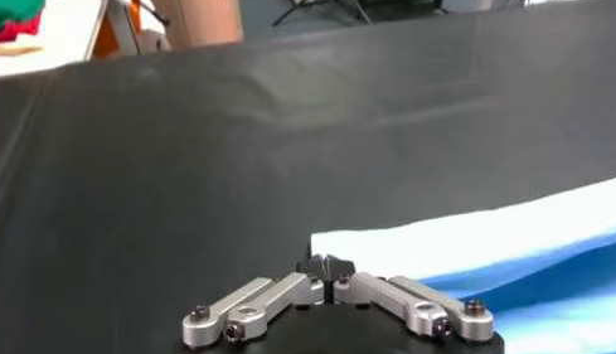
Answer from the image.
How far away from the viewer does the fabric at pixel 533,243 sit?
27.7 centimeters
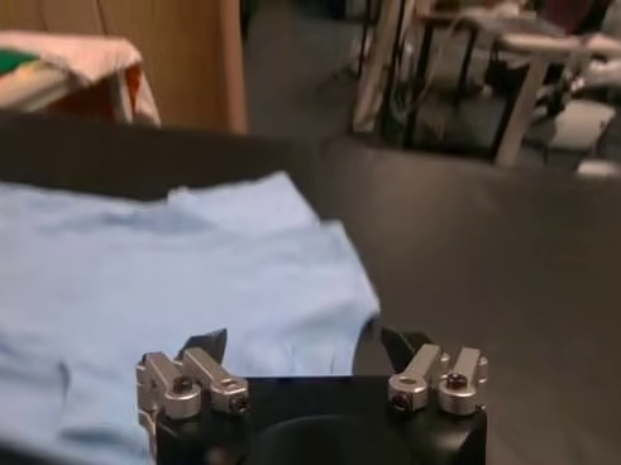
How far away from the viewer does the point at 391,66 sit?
223.6 centimeters
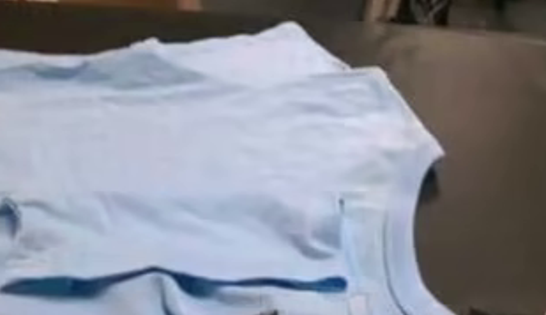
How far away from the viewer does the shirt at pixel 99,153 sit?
40.1 centimeters
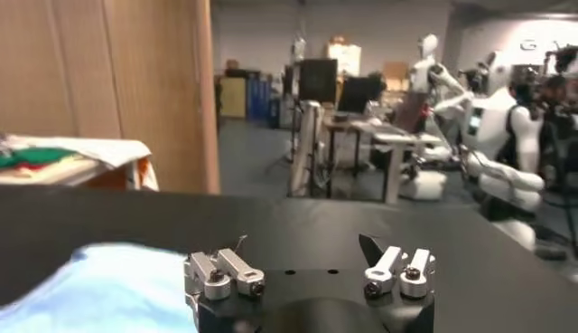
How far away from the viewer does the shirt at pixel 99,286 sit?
35.2 centimeters
